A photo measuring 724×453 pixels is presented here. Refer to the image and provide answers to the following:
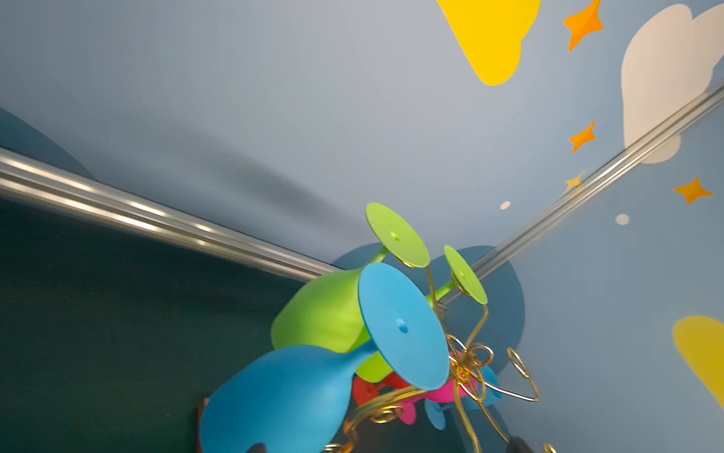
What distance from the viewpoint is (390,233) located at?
0.292 metres

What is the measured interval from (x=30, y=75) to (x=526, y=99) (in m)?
0.618

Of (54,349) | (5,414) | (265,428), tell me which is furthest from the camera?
(54,349)

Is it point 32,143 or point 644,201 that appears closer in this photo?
point 32,143

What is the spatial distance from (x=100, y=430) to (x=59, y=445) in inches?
1.24

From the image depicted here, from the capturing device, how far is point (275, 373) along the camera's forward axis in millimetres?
219

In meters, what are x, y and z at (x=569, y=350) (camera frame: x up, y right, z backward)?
(-0.274, 0.489, -0.739)

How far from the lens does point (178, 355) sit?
1.440 ft

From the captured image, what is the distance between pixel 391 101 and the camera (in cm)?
48.6

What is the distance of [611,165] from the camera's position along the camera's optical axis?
77.3cm

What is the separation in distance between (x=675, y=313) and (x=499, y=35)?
0.634 metres

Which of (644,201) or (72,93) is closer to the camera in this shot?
(72,93)

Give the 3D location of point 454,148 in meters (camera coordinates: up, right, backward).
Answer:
(0.122, 0.162, -0.590)

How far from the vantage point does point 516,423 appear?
0.767 meters

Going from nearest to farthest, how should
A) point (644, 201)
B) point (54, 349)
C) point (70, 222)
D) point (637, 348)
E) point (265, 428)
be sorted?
point (265, 428) < point (54, 349) < point (70, 222) < point (637, 348) < point (644, 201)

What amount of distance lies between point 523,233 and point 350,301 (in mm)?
711

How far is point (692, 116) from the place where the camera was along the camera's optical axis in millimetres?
705

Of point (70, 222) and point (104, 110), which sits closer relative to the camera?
point (104, 110)

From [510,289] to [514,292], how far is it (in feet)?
0.043

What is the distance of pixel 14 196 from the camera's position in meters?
0.367

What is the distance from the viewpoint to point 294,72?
42.1 centimetres

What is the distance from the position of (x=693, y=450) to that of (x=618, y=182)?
53.4 cm

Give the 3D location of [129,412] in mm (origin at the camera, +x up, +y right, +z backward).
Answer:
(-186, -247, -365)
